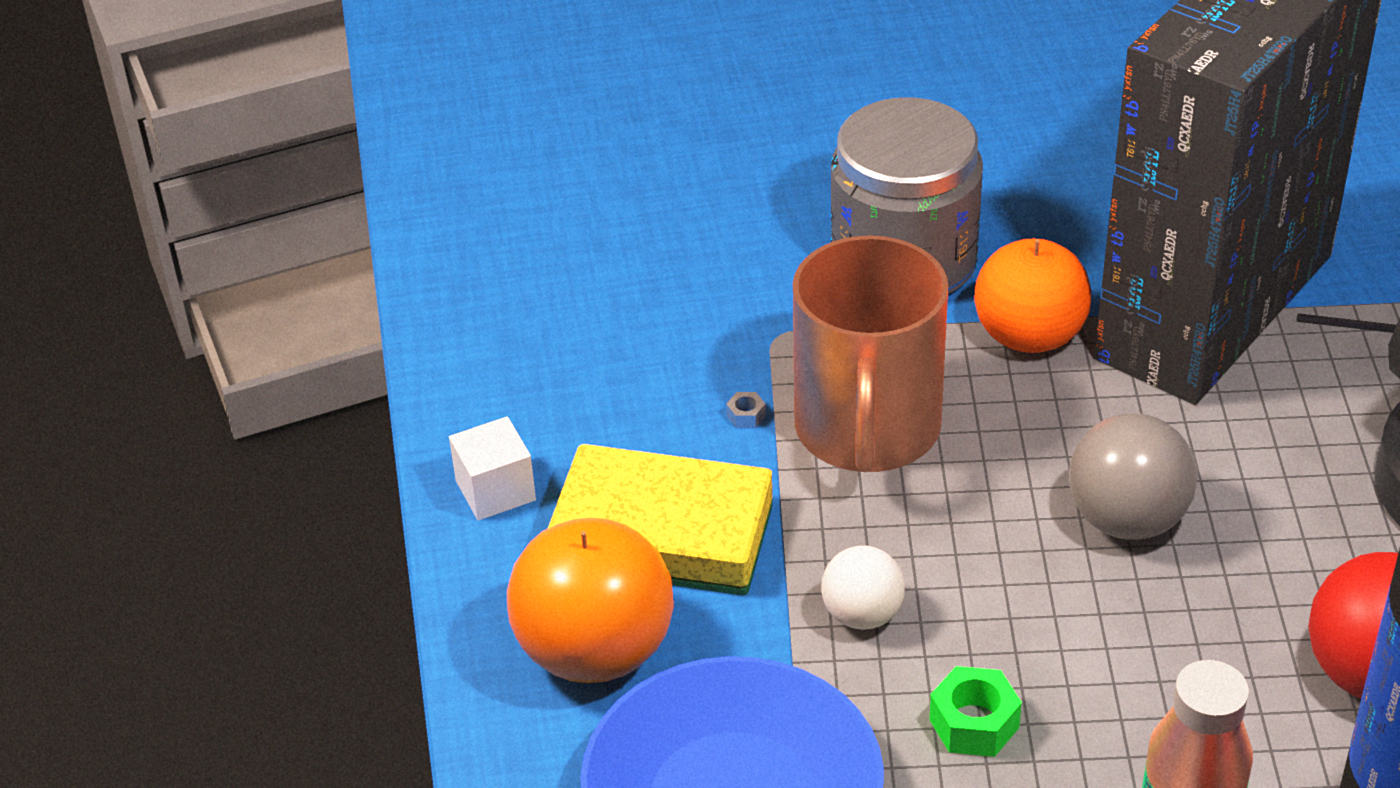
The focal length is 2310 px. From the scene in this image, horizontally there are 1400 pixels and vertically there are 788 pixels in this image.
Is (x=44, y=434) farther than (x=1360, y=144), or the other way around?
(x=44, y=434)

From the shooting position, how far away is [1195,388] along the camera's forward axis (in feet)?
4.250

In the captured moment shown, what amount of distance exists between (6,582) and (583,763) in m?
1.462

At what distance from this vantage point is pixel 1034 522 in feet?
4.078

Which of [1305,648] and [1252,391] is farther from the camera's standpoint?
[1252,391]

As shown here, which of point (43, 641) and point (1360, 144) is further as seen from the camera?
point (43, 641)

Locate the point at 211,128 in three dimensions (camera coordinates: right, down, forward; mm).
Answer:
(-491, -267, 2321)

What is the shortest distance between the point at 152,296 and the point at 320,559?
499 mm

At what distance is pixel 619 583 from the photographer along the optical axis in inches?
44.45

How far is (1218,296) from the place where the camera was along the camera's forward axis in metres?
1.256

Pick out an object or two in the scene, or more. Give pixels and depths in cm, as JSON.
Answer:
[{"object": "jar", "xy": [910, 180], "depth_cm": 131.4}, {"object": "box", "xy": [1226, 178], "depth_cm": 119.4}]

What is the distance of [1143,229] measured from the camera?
49.28 inches

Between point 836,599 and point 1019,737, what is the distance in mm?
114

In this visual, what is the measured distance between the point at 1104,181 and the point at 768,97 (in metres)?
0.233

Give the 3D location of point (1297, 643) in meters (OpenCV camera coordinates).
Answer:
(0.304, 0.127, 1.175)

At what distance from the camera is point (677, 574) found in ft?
3.981

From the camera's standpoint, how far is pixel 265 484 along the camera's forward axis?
2497 mm

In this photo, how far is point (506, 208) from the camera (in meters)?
1.460
